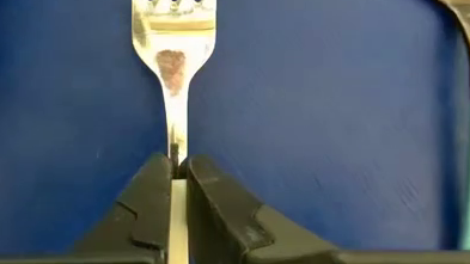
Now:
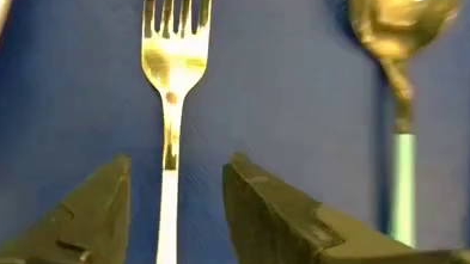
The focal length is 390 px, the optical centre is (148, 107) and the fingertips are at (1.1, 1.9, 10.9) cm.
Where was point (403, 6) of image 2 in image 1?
out of view
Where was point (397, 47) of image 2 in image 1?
out of view
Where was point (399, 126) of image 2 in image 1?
out of view
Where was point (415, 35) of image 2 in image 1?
out of view
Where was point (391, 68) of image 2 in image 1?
[464, 20]
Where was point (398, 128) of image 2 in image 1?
out of view
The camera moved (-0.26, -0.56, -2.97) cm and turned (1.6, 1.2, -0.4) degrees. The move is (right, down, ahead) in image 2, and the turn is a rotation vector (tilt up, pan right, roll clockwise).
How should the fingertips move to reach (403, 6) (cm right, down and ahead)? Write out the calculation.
Same point in image 1: out of view, so can't triangulate
Estimated depth ~ 12.8 cm
Right of the camera ~ 8.5 cm
Down from the camera ~ -3.4 cm
From the fingertips = (right, down, depth) - fingertips = (8.5, -3.4, 12.8) - (1.1, 1.9, 10.9) = (7.4, -5.3, 1.9) cm
Between the fingers? no
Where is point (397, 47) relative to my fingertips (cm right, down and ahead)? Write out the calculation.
Same point in image 1: out of view, so can't triangulate
Estimated depth ~ 13.1 cm
Right of the camera ~ 8.5 cm
Down from the camera ~ -2.1 cm
From the fingertips = (right, down, depth) - fingertips = (8.5, -2.1, 13.1) - (1.1, 1.9, 10.9) = (7.4, -4.0, 2.2) cm
Between the fingers? no
